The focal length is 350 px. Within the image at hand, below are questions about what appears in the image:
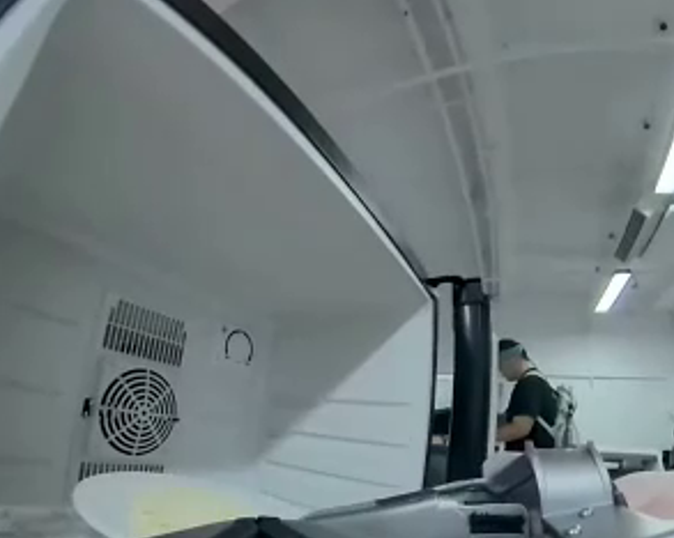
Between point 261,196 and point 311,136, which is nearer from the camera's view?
point 311,136

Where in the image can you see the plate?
[152,506]

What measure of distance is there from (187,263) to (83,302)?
0.305ft

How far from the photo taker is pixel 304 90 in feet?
8.765

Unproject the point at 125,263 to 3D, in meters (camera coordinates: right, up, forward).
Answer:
(-0.179, 0.012, 0.265)

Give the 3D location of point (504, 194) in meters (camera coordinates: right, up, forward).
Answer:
(1.669, 0.773, 3.536)

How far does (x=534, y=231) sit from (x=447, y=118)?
196.3 centimetres

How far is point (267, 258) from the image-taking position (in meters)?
0.273

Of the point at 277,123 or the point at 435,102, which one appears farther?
the point at 435,102

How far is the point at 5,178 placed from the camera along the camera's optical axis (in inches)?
5.64

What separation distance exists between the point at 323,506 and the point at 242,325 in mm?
221

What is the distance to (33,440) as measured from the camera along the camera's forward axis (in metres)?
0.165

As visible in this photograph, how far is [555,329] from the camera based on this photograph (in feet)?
16.675

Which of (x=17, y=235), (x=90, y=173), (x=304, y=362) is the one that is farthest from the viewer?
(x=304, y=362)

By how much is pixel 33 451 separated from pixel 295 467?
0.262 metres

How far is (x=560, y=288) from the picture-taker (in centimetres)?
502.2

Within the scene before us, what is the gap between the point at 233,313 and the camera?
0.372m

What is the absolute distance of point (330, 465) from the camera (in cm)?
32.0
